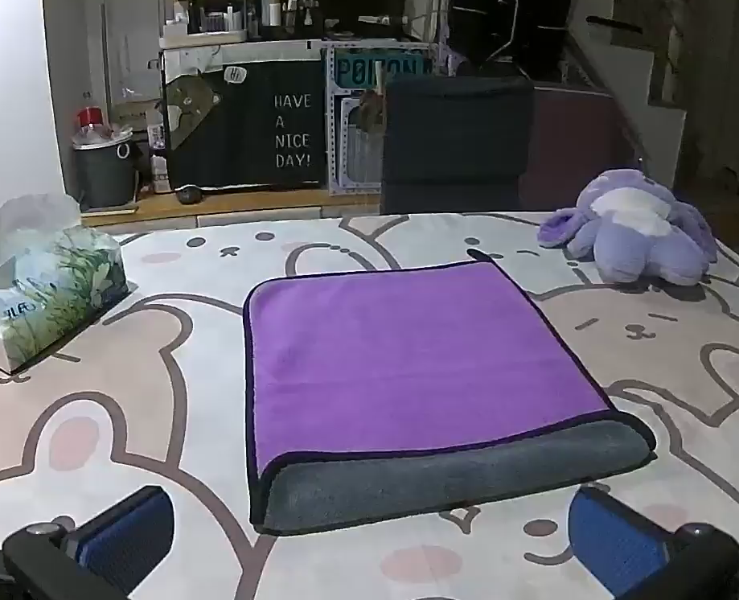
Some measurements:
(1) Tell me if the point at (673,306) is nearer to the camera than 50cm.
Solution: no
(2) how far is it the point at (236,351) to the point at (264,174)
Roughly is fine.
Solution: 186cm
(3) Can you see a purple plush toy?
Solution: yes
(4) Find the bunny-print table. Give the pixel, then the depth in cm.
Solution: (131,433), 43cm
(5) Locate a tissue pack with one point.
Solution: (43,289)
